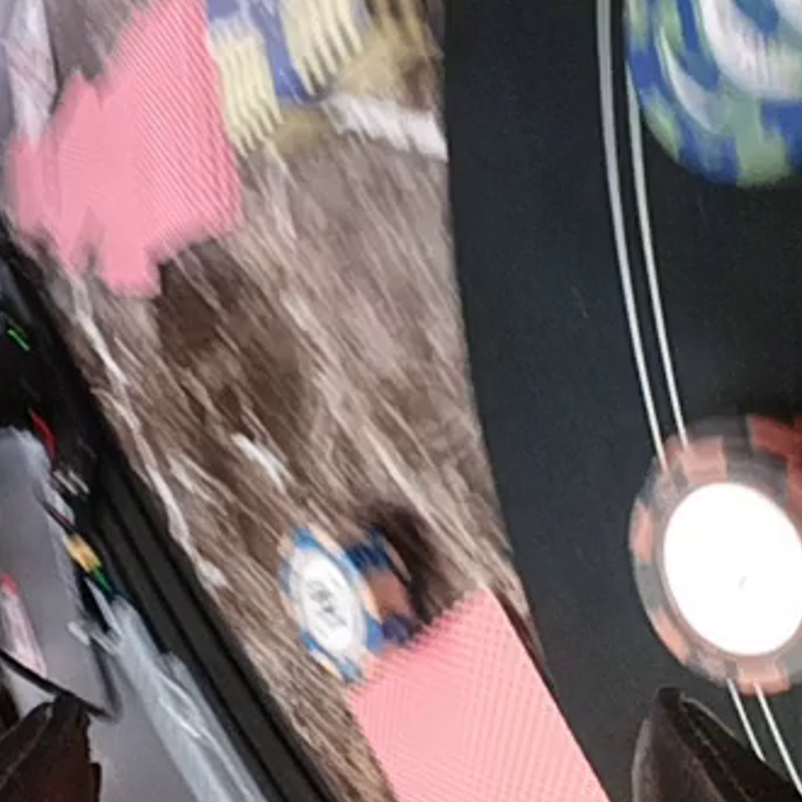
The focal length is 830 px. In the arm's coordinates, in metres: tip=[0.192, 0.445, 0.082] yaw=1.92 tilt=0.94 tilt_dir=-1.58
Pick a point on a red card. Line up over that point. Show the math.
Red card: at (496, 788)
Going straight down, the gripper lands at: (646, 602)
Gap right in the picture ≈ -0.046 m
Gap up in the picture ≈ -0.079 m
Picture right, in the arm's axes = (cos(yaw), sin(yaw)) = (cos(1.92), sin(1.92)) = (-0.342, 0.940)
Picture up, in the arm's axes = (-sin(yaw), cos(yaw)) = (-0.940, -0.342)
Move = gap right × picture right + gap up × picture up = -0.046 × (-0.342, 0.940) + (-0.079) × (-0.940, -0.342) = (0.090, -0.016) m
New position = tip + move = (0.192, 0.445) + (0.090, -0.016) = (0.282, 0.429) m
Length of the move = √(0.090² + (-0.016)²) = 0.091 m
Lined up before moving (within 0.02 m)? 0.091 ≥ 0.02, so no
